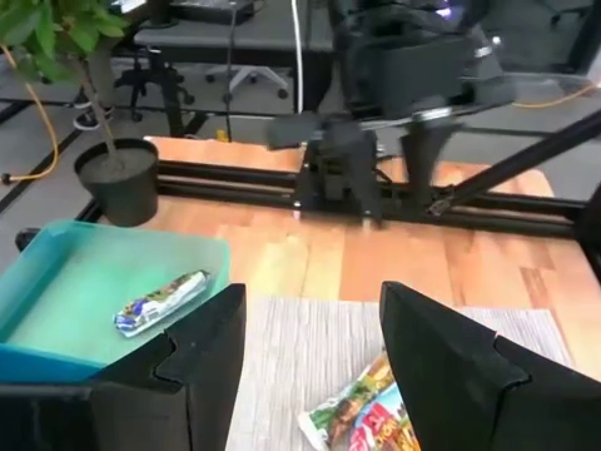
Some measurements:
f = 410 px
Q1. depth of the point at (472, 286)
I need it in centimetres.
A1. 54.4 cm.

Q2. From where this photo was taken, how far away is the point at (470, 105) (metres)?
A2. 0.305 m.

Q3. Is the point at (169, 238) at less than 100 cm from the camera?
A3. Yes.

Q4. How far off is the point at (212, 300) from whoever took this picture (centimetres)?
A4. 9.0 cm.

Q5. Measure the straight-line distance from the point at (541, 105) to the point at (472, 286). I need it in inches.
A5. 114.6 in.

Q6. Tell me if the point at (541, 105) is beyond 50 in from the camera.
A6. Yes.

